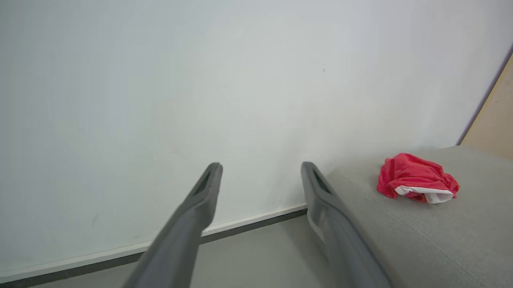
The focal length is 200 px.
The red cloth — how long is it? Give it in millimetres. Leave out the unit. 201
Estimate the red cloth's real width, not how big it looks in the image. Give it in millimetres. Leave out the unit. 106
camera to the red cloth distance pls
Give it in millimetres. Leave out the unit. 445
